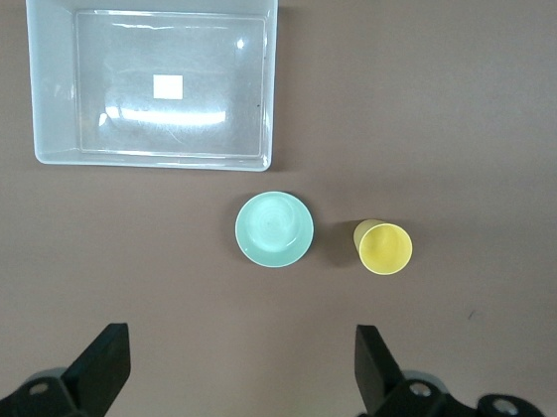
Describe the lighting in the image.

The scene is evenly lit by soft overhead light, with bright reflections on the shiny surfaces.

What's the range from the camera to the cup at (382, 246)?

Roughly 0.611 m

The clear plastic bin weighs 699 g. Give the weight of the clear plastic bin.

699 g

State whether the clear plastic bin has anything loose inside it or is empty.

It looks empty

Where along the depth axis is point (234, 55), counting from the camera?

Roughly 0.582 m

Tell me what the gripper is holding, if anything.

The gripper isn't holding anything; its black fingers are apart and empty.

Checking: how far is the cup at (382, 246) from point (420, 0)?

Roughly 0.379 m

